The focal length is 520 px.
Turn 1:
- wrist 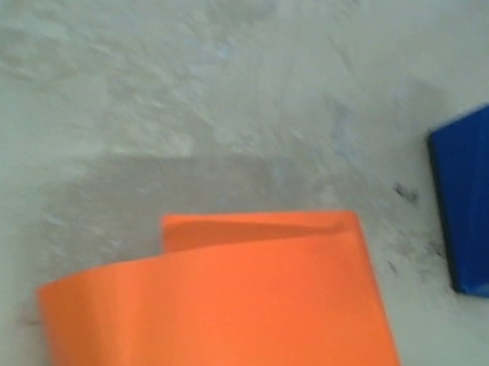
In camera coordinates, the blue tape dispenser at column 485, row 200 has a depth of 426 mm.
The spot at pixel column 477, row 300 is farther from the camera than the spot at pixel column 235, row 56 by 65 mm.
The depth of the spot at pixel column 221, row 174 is 339 mm.
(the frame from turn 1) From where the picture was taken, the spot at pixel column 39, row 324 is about 246 mm away.
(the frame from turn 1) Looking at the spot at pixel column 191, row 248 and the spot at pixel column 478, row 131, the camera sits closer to the spot at pixel column 191, row 248.
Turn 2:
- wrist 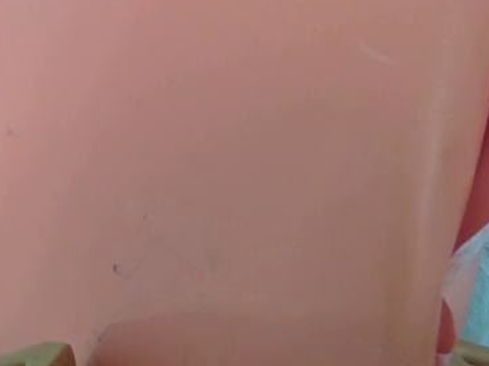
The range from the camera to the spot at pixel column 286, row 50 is 82 mm.
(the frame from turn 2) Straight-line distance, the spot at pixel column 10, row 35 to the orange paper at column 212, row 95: 58 mm.
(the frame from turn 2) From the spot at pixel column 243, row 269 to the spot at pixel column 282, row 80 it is 30 mm.
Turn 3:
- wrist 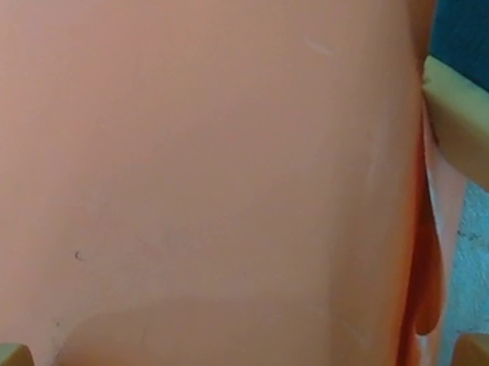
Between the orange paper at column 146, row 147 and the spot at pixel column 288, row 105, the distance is 27 mm.
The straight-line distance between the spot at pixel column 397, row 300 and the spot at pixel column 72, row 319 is 56 mm.
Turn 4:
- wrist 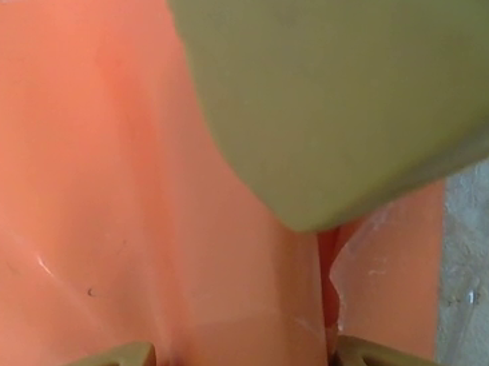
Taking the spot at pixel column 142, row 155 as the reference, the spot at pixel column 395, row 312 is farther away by 28 mm.
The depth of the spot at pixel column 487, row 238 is 133 mm.
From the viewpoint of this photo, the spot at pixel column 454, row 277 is 135 mm away.
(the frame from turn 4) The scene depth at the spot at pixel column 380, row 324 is 123 mm.
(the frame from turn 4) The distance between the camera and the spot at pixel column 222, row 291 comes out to 79 mm.
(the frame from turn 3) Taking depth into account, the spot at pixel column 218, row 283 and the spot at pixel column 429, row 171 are 37 mm apart.
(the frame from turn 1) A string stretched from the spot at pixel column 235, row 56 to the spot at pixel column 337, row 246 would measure 177 mm.
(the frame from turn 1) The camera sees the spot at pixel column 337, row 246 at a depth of 273 mm.
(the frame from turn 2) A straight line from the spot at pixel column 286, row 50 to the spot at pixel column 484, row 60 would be 29 mm long.
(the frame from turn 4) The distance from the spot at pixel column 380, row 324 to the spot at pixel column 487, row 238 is 37 mm.
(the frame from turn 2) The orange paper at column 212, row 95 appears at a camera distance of 87 mm.
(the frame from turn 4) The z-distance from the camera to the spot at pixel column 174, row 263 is 86 mm.
